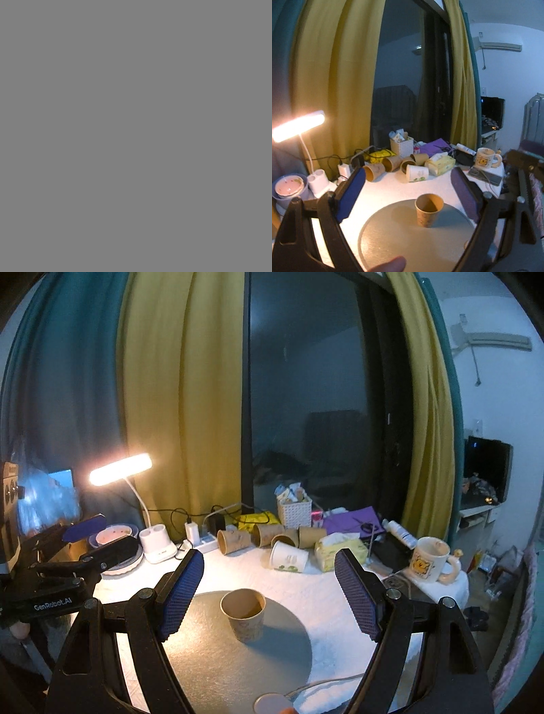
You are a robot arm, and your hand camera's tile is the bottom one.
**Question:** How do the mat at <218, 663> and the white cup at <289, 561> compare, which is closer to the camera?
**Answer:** mat

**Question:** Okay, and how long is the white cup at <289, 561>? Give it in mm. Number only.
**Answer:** 91

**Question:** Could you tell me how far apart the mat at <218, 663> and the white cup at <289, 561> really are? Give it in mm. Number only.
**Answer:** 290

